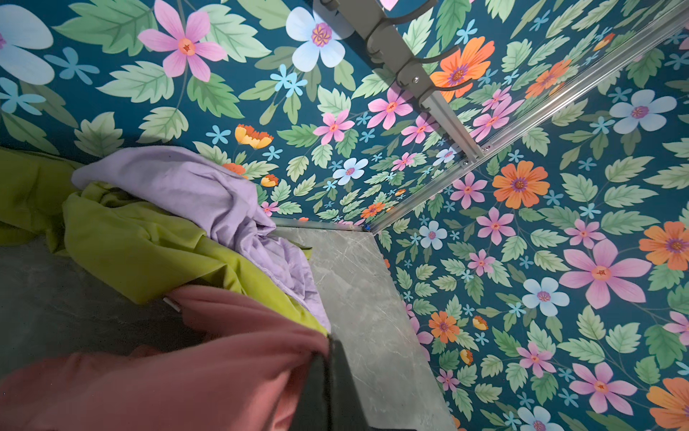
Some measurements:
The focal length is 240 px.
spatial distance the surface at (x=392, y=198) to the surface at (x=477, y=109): 322 millimeters
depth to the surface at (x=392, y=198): 774 millimeters
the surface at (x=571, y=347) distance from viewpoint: 560 millimeters
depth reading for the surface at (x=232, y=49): 269 millimeters
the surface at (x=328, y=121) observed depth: 412 millimeters
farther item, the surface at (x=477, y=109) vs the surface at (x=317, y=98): the surface at (x=477, y=109)
